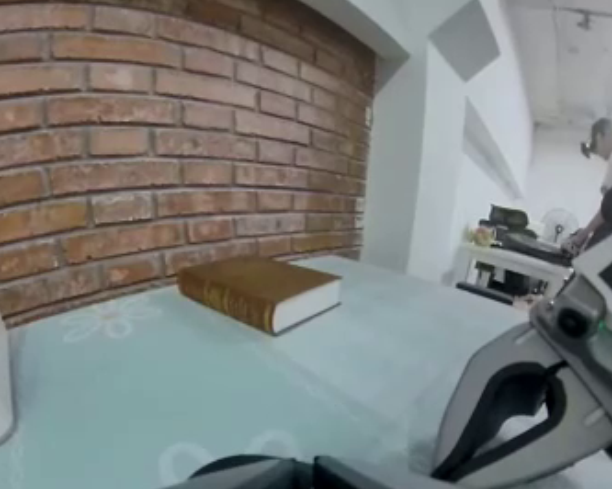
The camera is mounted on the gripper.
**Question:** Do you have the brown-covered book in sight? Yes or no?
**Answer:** yes

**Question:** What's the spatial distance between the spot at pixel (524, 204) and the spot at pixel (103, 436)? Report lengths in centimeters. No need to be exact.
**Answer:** around 456 centimetres

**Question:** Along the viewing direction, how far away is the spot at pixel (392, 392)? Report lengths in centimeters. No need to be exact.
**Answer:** around 22 centimetres

